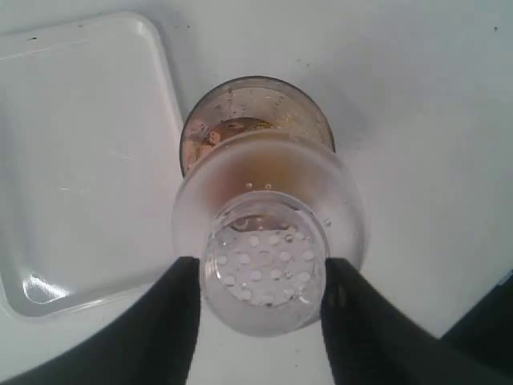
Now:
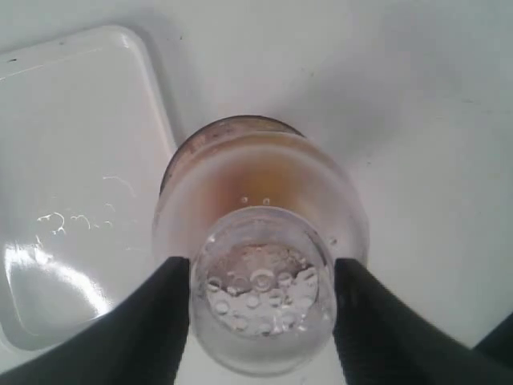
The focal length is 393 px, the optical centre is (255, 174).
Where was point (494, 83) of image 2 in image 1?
[469, 79]
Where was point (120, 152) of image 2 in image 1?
[129, 129]
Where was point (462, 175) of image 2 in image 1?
[442, 159]
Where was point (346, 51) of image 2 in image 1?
[339, 46]
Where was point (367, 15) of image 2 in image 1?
[358, 15]
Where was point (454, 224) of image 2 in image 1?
[436, 204]
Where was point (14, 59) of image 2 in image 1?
[34, 38]
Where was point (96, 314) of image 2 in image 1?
[100, 283]
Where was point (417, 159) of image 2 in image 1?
[402, 144]
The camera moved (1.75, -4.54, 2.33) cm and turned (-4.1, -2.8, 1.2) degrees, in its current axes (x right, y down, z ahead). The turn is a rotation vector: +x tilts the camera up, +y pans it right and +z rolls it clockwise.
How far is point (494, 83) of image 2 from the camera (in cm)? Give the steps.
Match in image 1: (469, 79)
Lens distortion: small
With the camera's turn undone = (469, 79) rotated by (4.1, 2.8, -1.2) degrees = (497, 40)
Parallax in y = 40 - 83 = -43 px
Pixels from centre = 40 - 174 = -134 px
Depth = (focal length · move down - pixels from centre · move ahead) / parallax = (393 · (-4.54) - (-134) · 2.33) / (-43) = (-1784.22 - (-312.22)) / (-43) = -1472 / (-43) = 34.2 cm
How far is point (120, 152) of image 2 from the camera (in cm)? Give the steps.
Match in image 1: (129, 129)
Lens distortion: small
With the camera's turn undone = (129, 129) rotated by (4.1, 2.8, -1.2) degrees = (147, 104)
Parallax in y = 104 - 152 = -48 px
Pixels from centre = 104 - 174 = -70 px
Depth = (focal length · move down - pixels from centre · move ahead) / parallax = (393 · (-4.54) - (-70) · 2.33) / (-48) = (-1784.22 - (-163.1)) / (-48) = -1621.12 / (-48) = 33.8 cm
